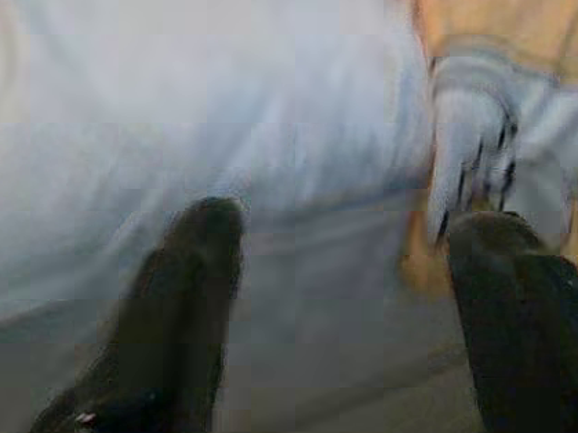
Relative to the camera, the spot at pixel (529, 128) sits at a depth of 44 cm.
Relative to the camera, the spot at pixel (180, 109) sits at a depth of 36 cm.
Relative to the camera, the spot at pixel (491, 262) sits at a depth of 8 cm.
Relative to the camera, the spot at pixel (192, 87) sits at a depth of 37 cm.
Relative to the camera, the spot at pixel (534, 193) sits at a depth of 46 cm.
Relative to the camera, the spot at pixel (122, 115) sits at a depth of 35 cm.
